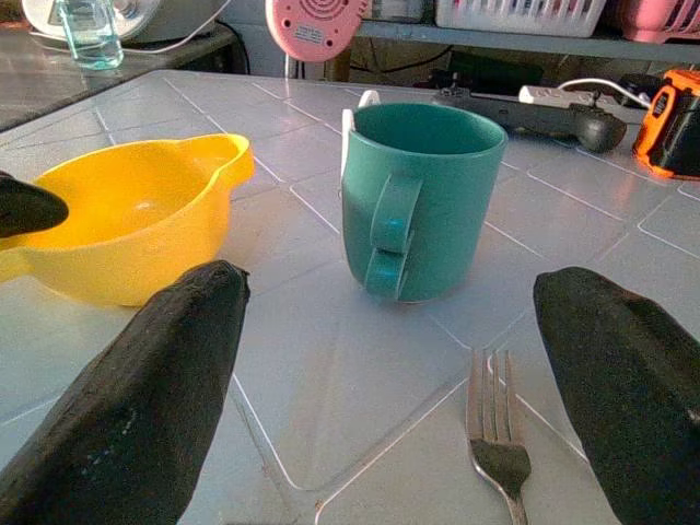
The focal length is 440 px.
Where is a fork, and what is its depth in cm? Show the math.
Position in the image: (496, 438)
Endpoints: (468, 444), (519, 434)
Apparent span = sqrt((519 - 468)^2 + (444 - 434)^2) = 52 px
Real span: about 2.1 cm
Distance = focal length * real span / apparent span = 440 * 2.1 / 52 = 17.8 cm
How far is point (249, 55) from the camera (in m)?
0.891
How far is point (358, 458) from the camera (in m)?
0.160
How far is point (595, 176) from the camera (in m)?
0.395
